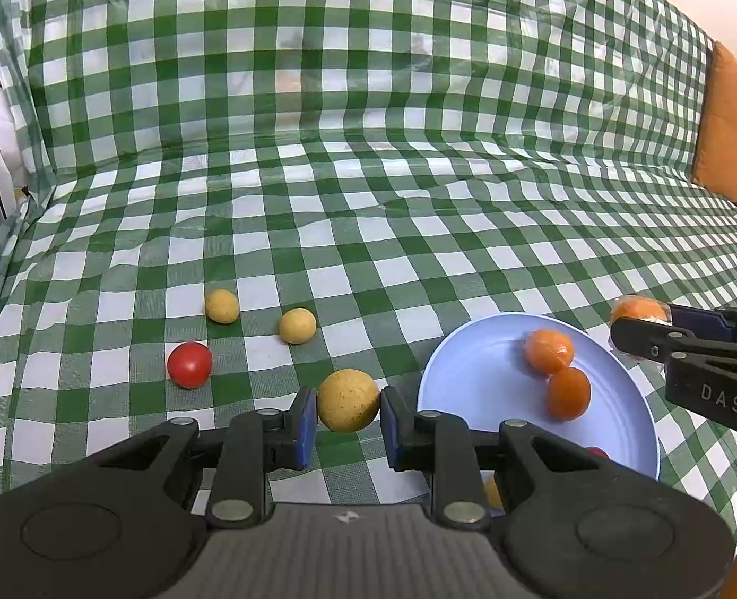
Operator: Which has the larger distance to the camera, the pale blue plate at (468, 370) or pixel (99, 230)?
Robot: Pixel (99, 230) is the farther one.
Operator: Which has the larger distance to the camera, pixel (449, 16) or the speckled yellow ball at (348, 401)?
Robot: Pixel (449, 16) is the farther one.
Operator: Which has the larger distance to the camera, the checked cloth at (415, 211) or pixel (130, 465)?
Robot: The checked cloth at (415, 211) is the farther one.
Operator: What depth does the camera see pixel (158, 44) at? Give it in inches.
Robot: Roughly 14 in.
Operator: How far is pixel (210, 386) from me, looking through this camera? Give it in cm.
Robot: The camera is 25 cm from pixel (210, 386).
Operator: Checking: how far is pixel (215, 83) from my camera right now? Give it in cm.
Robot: 41 cm from the camera.
